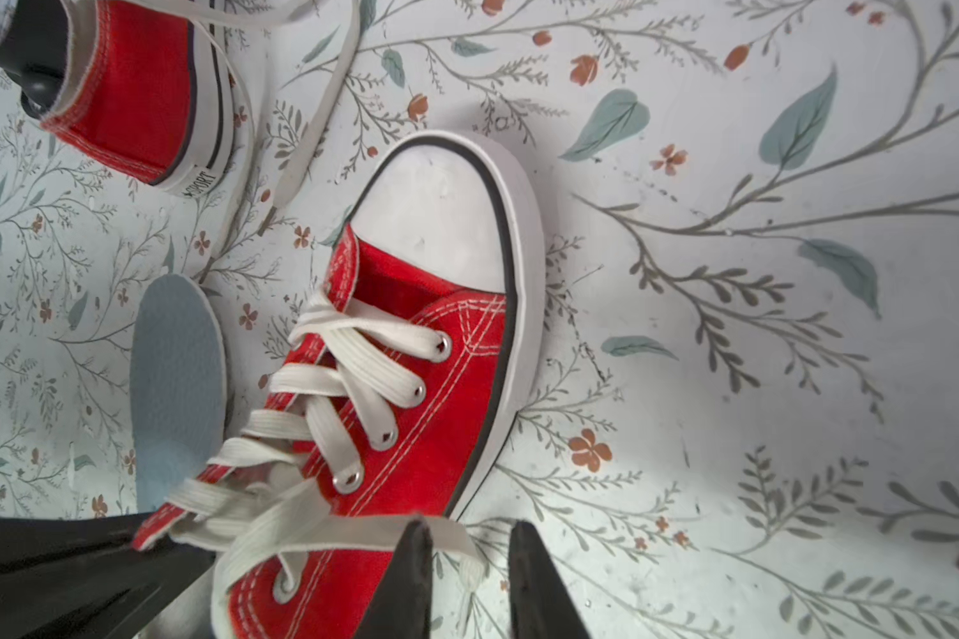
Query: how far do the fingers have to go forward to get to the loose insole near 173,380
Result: 0.143 m or so.
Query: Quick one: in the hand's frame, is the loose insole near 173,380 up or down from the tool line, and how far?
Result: Move the gripper 0.063 m down.
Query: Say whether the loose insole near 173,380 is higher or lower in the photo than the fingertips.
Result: The loose insole near 173,380 is higher in the photo.
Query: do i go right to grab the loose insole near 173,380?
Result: no
